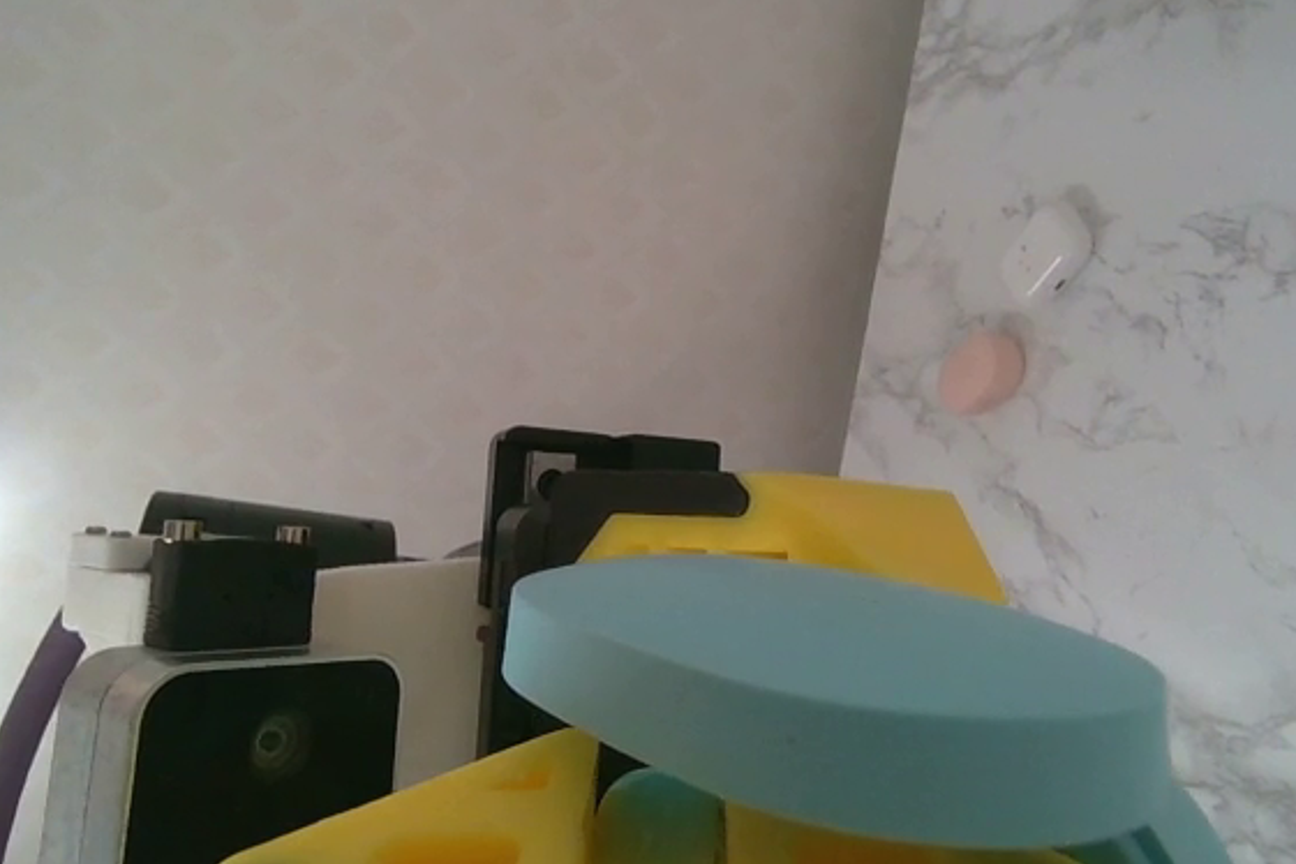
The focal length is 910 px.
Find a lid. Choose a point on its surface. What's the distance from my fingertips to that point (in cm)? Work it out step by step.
Where the fingertips would meet: pixel (667, 763), depth ≈ 9.4 cm
Lid: pixel (855, 703), depth ≈ 5.4 cm
Ahead = object depth − fingertip depth = 5.4 − 9.4 = -4.0 cm
Right of the fingertips ≈ 1.1 cm
Down from the fingertips ≈ -1.9 cm
Distance = √(ahead² + right² + down²) = √((-4.0)² + 1.1² + (-1.9)²) = 4.6 cm
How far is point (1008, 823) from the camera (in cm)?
5.2
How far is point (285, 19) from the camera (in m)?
0.609
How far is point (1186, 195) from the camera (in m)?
0.440
